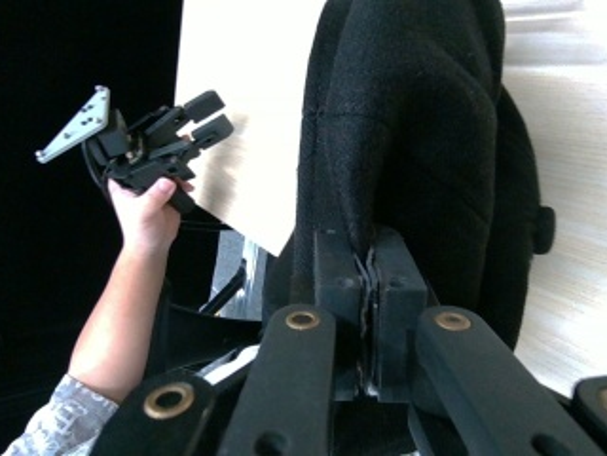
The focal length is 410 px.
### the depth at the surface at 59,339?
133.0 centimeters, roughly.

### Camera-to-surface at 573,46 range?
Depth: 20.6 centimeters.

### is the surface at 588,156 closer than 9 centimeters to the camera
Return a boolean.
False

### In this picture, how far from the camera is the surface at 220,274?
Looks like 168.1 centimeters.

### farther from camera: the surface at 141,137 than the surface at 65,333? Return a boolean.
False

### I'd like to know the distance between the surface at 59,339 and the surface at 220,274.
58.8 centimeters

### What is the distance between the camera and the surface at 300,365?
Its depth is about 6.1 centimeters.

### Estimate, in the real 3D scene, the distance from the surface at 300,365 to the surface at 65,333.
About 151.5 centimeters, straight-line.

